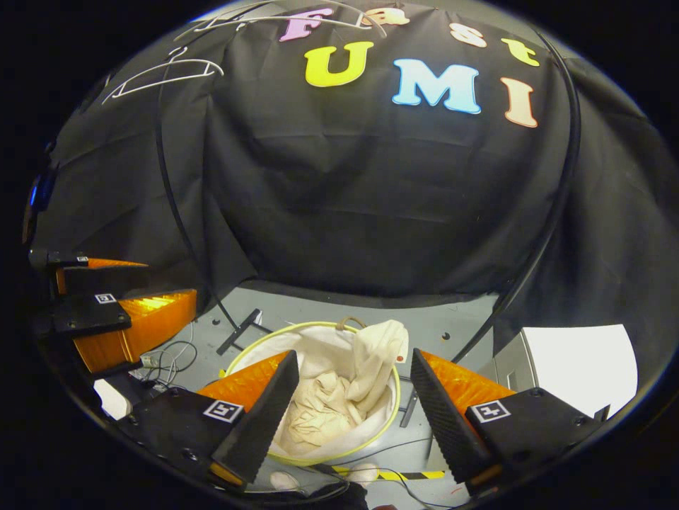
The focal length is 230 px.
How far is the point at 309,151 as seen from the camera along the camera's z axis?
765 millimetres

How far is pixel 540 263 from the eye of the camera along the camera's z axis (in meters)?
0.728

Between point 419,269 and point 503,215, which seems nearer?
point 503,215

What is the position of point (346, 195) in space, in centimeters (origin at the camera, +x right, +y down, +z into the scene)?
(2.4, -26.4, 85.4)

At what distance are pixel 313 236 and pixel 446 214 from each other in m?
0.578

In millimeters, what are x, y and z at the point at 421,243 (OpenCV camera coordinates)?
(353, -59, 934)

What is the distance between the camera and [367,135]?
70.6cm

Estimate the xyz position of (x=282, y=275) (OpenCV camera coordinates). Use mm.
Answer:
(-303, 124, 1169)

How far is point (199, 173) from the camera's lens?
2.857ft

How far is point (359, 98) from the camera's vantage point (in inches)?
24.90

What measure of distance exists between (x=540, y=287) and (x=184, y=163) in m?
1.743

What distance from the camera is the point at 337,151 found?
756 mm

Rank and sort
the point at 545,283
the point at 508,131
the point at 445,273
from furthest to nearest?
the point at 445,273, the point at 545,283, the point at 508,131

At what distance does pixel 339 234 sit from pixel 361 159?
0.375m

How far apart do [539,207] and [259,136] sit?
1.222 meters

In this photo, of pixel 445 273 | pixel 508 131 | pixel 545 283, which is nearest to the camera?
pixel 508 131

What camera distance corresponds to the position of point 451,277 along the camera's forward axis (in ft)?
3.388

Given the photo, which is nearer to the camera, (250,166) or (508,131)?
(508,131)

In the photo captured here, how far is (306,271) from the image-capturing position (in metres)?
1.133

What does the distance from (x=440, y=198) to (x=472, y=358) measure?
0.836m

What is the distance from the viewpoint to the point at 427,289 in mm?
1110

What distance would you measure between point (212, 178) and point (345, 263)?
2.557 feet

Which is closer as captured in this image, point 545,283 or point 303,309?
point 545,283
